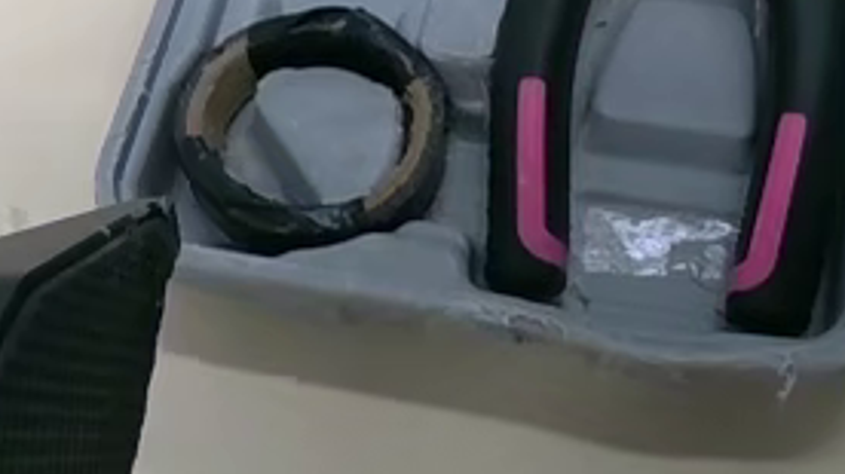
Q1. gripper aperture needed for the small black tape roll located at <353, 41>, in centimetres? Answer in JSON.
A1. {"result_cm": 4.4}

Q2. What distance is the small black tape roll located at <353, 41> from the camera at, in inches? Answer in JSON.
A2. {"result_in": 8.0}

